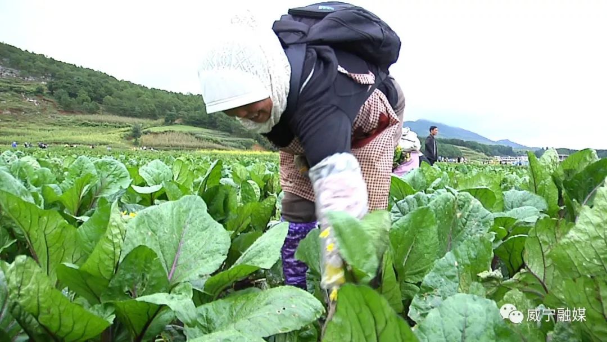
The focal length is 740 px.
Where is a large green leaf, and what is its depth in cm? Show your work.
Position in the image: (181, 237)
Endpoints: (131, 220), (226, 255)
Apparent span = √((226 - 131)² + (255 - 220)²) = 101 px
True span ≈ 22.0 cm
Distance from the camera = focal length · true span / apparent span = 740 · 22.0 / 101 = 161.2 cm
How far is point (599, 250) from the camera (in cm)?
130.3
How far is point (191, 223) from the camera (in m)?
1.65
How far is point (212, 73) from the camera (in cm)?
202.0
